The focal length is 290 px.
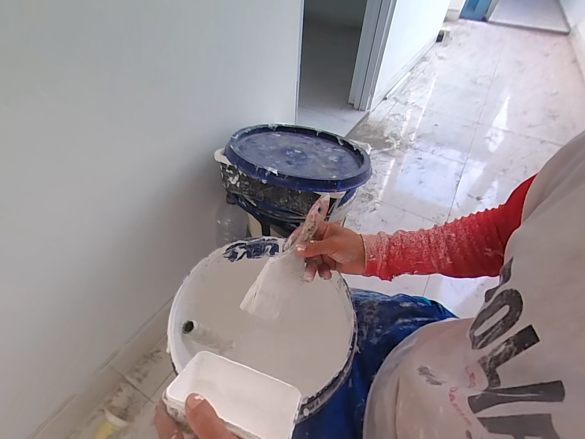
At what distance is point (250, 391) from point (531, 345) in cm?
30.7

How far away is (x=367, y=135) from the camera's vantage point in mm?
1546

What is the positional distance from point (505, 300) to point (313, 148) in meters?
0.503

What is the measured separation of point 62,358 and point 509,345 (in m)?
0.941

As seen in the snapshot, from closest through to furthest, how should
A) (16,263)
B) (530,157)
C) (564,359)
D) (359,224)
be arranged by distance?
(564,359), (16,263), (359,224), (530,157)

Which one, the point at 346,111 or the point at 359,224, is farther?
the point at 346,111

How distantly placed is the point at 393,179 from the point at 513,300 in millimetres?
1146

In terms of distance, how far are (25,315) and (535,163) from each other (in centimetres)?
200.4

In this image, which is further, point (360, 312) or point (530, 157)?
point (530, 157)

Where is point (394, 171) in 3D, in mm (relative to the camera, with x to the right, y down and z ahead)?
(484, -229, 1359)

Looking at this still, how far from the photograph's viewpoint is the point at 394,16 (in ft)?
4.628

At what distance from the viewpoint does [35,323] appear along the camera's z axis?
70.7 centimetres

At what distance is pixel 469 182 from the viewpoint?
1.291 meters

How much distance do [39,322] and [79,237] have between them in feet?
0.745

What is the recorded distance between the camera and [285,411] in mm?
356

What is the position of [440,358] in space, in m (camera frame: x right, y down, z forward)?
(0.183, 0.171, 0.353)

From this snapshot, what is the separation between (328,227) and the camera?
454 mm

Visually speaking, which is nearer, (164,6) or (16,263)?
(164,6)

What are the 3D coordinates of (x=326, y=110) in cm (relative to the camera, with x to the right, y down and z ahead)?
(18.8, -59.8, 157.9)

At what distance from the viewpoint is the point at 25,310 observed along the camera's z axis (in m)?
0.692

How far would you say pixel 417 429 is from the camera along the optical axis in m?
0.329

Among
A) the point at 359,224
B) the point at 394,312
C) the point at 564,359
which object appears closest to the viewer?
the point at 564,359

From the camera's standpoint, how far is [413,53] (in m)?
2.074
